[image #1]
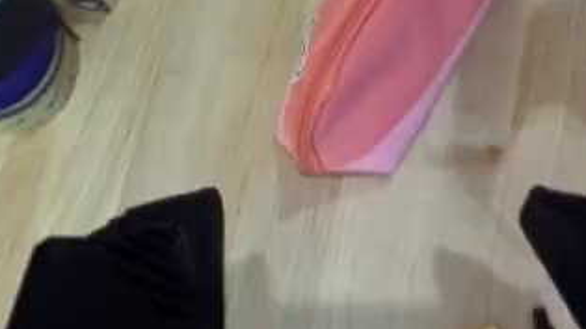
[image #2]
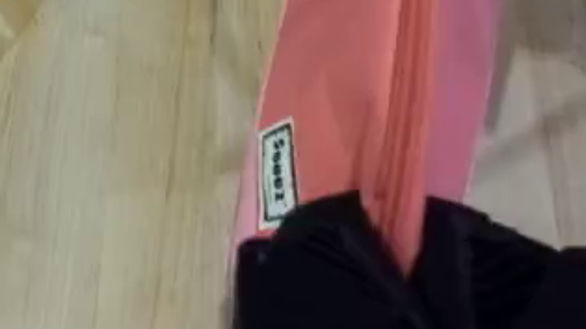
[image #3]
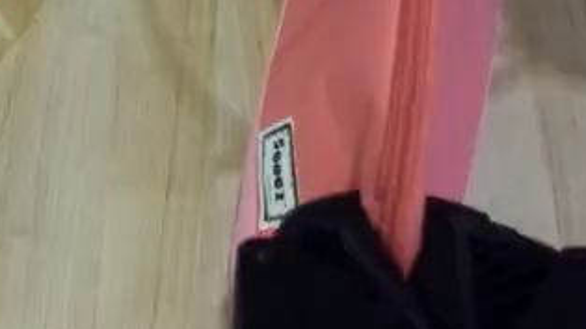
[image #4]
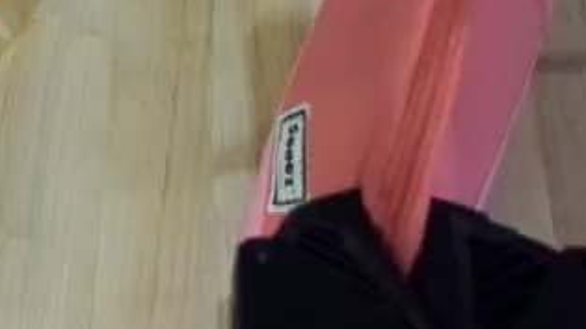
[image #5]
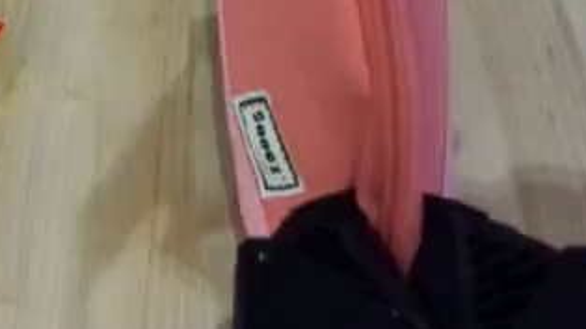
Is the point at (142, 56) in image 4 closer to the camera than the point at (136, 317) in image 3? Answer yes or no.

No

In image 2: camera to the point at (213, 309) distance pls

10.4 inches

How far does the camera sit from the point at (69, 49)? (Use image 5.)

12.9 inches

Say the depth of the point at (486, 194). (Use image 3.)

11.2 inches

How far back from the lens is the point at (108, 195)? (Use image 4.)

11.0 inches

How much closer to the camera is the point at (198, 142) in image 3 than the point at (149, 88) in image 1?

6.4 inches

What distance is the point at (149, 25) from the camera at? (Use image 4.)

12.3 inches

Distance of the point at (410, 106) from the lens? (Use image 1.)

15.3 inches

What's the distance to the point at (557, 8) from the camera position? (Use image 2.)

12.7 inches

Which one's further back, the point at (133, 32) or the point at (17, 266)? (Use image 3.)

The point at (133, 32)

